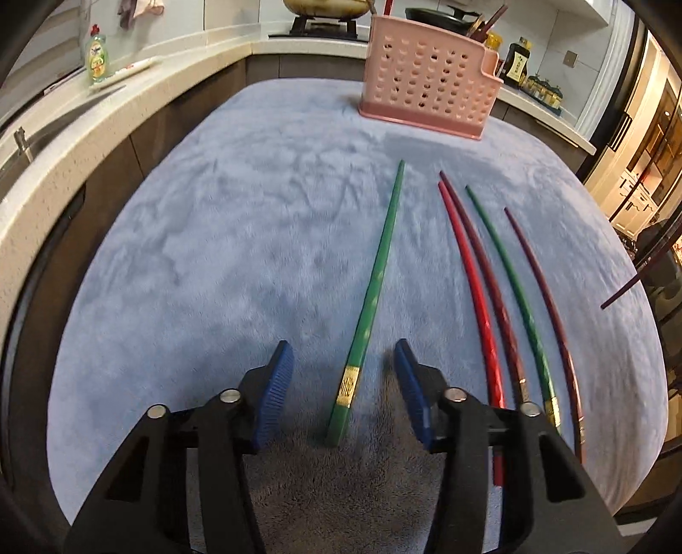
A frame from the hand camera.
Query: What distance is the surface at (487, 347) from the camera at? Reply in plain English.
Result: The surface at (487, 347) appears at a camera distance of 5.2 inches.
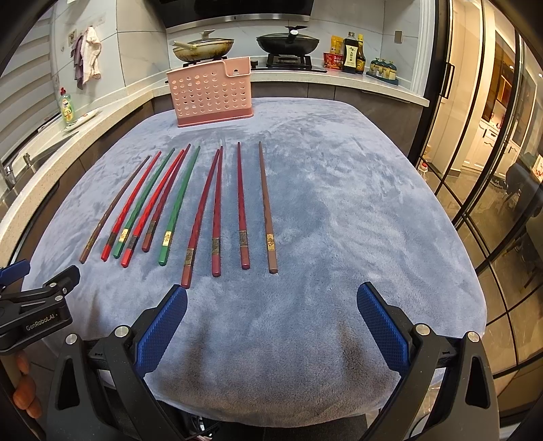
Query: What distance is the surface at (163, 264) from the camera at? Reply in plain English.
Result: The surface at (163, 264) appears at a camera distance of 7.1 inches.
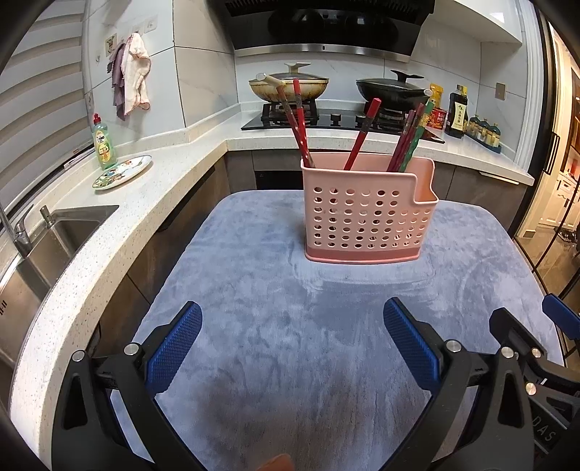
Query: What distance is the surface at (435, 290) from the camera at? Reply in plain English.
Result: The surface at (435, 290) appears at a camera distance of 10.3 inches.
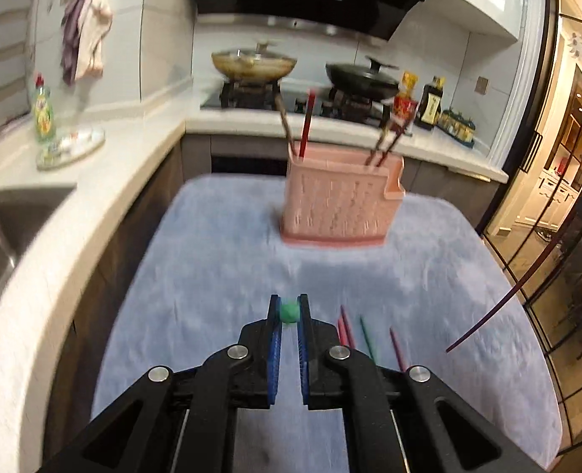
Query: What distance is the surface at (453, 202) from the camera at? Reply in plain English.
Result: The surface at (453, 202) appears at a camera distance of 37.2 inches.
